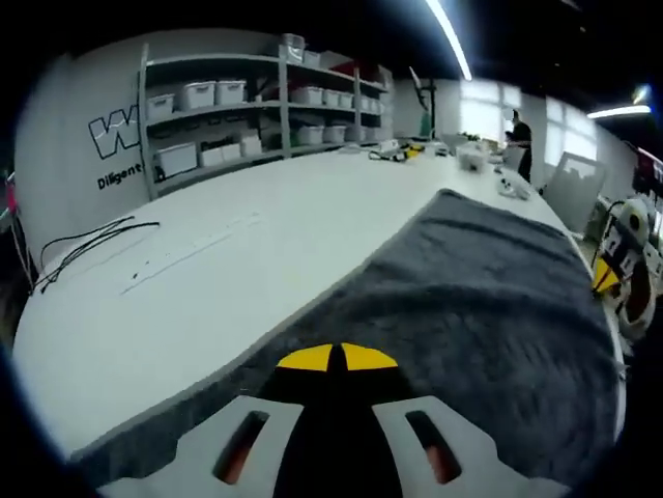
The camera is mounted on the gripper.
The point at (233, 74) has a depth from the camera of 1.774 meters.
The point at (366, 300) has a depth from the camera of 0.179 meters.
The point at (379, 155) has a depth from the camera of 0.932 meters.
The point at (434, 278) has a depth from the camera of 0.198 meters.
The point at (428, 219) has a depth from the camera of 0.317 meters.
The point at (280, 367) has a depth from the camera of 0.083 meters.
